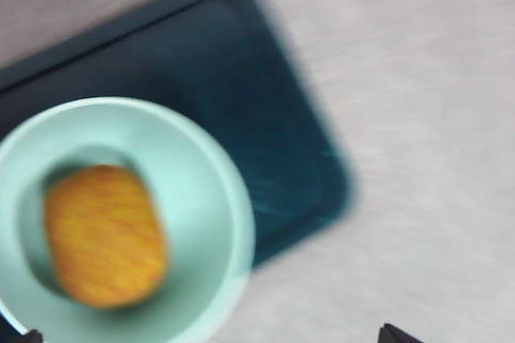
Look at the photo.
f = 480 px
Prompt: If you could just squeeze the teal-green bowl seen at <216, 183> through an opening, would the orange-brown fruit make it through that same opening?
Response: yes

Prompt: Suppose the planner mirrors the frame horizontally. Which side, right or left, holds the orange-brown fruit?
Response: right

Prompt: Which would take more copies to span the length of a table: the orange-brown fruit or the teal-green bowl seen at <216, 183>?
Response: the orange-brown fruit

